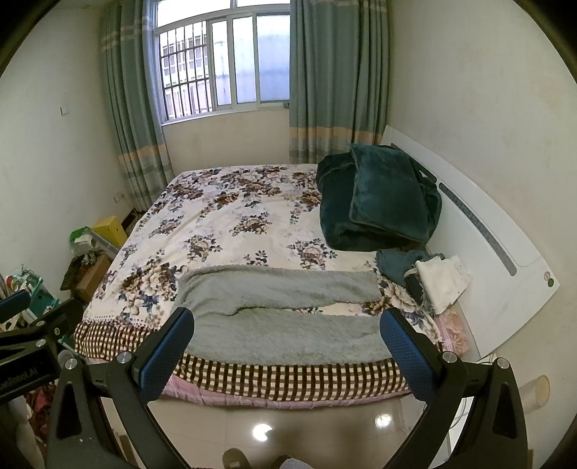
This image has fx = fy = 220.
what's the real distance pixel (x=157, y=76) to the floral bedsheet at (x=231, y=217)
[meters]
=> 2.00
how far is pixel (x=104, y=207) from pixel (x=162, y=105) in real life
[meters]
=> 1.33
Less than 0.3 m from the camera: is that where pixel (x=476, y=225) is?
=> Nope
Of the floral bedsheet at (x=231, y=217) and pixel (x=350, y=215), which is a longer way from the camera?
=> floral bedsheet at (x=231, y=217)
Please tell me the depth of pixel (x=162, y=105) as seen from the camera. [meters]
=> 1.87
